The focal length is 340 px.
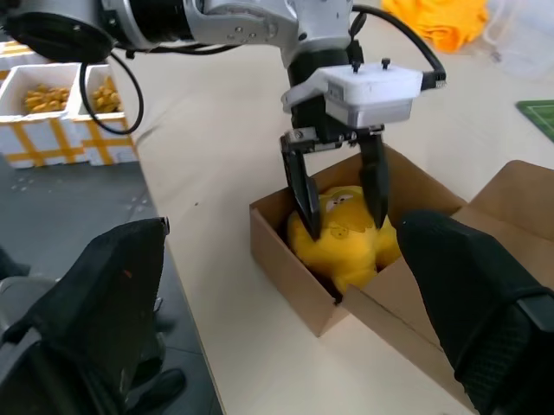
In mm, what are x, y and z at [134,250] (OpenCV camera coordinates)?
(-30, 10, 76)

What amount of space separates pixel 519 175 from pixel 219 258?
10.24 inches

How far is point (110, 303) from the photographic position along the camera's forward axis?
2.50 inches

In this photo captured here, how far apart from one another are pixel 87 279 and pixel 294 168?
209 mm

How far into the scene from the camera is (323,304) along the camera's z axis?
9.36 inches

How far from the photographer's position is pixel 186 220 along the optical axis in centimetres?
35.0

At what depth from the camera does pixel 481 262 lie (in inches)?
2.60

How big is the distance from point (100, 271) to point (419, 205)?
292 millimetres

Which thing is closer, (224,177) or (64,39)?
(64,39)

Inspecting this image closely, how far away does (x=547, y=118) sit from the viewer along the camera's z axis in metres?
0.492

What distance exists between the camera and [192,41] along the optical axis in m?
0.270

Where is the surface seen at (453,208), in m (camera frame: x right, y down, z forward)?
(0.156, 0.004, 0.286)

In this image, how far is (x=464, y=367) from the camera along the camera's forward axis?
0.228 feet

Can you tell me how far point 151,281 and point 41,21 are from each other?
0.241 m

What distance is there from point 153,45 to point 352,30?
15.6 centimetres

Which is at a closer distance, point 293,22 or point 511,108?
point 293,22

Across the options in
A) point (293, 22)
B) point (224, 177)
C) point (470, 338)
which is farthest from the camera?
point (224, 177)

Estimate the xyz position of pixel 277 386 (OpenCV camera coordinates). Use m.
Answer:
(0.006, 0.134, 0.246)

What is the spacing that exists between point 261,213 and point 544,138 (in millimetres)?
438

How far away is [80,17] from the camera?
0.235 meters

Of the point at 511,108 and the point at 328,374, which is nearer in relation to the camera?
the point at 328,374

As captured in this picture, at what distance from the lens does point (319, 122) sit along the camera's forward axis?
0.238 meters

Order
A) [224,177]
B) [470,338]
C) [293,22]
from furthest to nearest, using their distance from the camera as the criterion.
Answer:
1. [224,177]
2. [293,22]
3. [470,338]
